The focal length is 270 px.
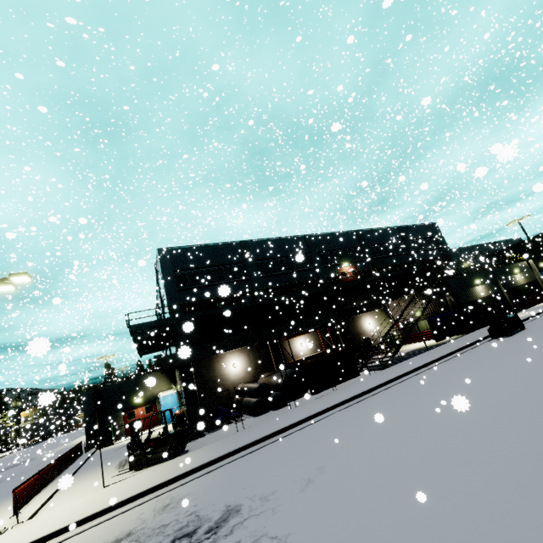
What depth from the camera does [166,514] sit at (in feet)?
26.2

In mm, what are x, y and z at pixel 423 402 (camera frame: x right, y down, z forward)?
(6039, 5198, 10766)

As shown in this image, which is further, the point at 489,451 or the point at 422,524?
the point at 489,451

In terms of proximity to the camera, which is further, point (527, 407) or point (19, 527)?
point (19, 527)

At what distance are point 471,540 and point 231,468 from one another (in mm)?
8088

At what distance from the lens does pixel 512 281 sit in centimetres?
3008

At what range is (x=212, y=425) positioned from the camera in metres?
17.1

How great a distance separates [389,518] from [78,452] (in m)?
25.5

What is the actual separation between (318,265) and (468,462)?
25.2 meters

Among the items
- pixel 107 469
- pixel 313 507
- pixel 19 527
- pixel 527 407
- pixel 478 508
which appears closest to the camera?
pixel 478 508

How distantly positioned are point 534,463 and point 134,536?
9700 mm

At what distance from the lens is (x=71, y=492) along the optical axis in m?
12.9

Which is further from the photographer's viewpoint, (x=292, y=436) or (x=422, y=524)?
(x=292, y=436)

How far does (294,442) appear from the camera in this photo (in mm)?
10727

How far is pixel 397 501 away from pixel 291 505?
2.48 meters

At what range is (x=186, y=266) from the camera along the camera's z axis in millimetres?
25250

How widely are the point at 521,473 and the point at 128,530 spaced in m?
9.87

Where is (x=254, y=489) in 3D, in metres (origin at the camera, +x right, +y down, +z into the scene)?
(-0.50, 6.32, 7.85)

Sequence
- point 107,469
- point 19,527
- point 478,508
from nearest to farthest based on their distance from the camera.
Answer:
1. point 478,508
2. point 19,527
3. point 107,469

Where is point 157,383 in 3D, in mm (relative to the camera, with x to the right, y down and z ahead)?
(-11703, 11442, 27844)

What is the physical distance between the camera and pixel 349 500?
6.02 metres

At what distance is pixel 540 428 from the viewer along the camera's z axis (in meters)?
6.51

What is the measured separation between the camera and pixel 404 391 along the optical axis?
13.1 metres
